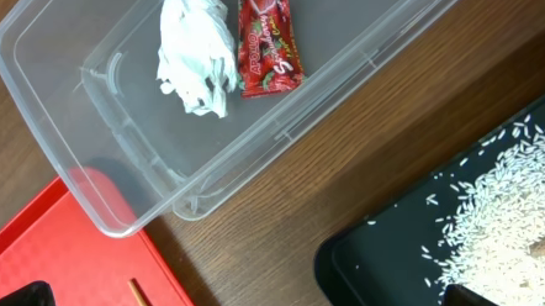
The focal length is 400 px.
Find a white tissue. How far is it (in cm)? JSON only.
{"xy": [196, 45], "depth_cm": 31.9}
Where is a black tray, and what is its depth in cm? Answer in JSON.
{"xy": [371, 267], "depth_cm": 30.5}
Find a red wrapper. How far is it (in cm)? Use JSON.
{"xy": [270, 68], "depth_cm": 31.1}
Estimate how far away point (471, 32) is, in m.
0.287
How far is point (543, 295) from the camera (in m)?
0.268
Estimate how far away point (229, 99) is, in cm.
33.9
